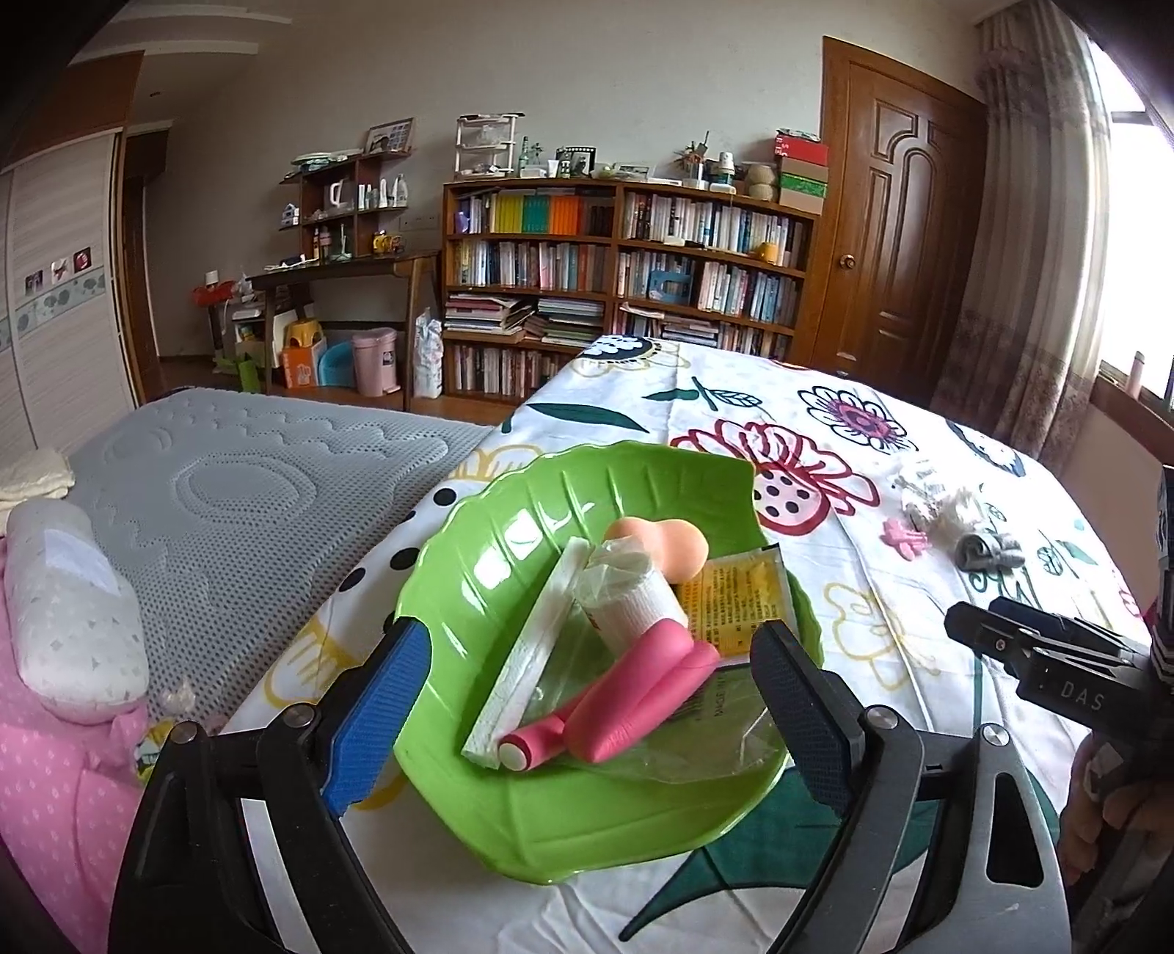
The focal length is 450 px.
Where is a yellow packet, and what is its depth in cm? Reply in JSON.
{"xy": [741, 598], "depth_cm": 20.6}
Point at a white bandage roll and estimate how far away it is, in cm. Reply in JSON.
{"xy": [632, 598], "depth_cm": 17.4}
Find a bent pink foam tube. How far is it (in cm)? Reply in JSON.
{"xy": [624, 708], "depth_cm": 14.0}
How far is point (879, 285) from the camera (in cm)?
158.6
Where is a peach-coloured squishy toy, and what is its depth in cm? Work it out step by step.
Location: (664, 546)
Edge pixels: (628, 517), (702, 568)
Size in pixels = sqrt((702 - 628)**2 + (568 - 517)**2) = 90 px
True size ~ 4.7 cm
Depth = focal length * true size / size in pixels = 450 * 4.7 / 90 = 23.5 cm
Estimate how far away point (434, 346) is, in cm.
200.8
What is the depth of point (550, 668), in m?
0.183
